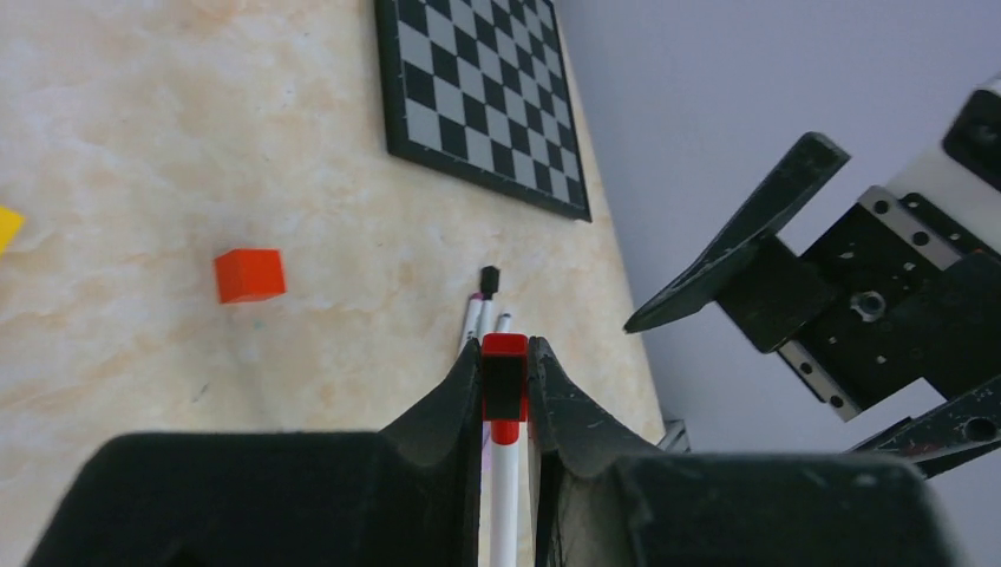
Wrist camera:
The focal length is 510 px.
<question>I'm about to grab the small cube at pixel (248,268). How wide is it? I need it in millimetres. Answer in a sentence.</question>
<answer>For the small cube at pixel (248,268), the width is 33 mm.</answer>
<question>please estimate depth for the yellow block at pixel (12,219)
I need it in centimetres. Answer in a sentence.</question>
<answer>The distance between the lens and the yellow block at pixel (12,219) is 19 cm.</answer>
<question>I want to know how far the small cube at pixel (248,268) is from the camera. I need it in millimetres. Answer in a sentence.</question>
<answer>Relative to the camera, the small cube at pixel (248,268) sits at a depth of 265 mm.</answer>
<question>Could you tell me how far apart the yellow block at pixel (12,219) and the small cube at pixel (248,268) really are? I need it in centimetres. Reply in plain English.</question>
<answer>Straight-line distance, the yellow block at pixel (12,219) to the small cube at pixel (248,268): 9 cm.</answer>
